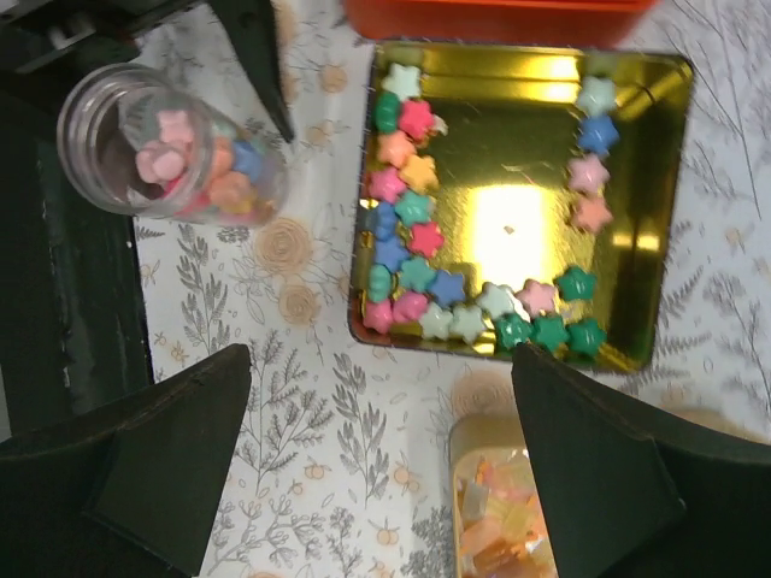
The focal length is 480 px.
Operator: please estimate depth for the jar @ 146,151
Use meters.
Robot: It's 0.227 meters away.
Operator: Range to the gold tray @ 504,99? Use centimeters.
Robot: It's roughly 29.8 centimeters from the lens.
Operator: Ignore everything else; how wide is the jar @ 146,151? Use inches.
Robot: About 2.5 inches across.
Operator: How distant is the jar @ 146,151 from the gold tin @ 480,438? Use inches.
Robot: It's about 9.3 inches.
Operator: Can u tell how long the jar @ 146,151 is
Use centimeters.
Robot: Around 11.9 centimeters, longest side.
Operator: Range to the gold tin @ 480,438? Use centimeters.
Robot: Estimated at 27.7 centimeters.
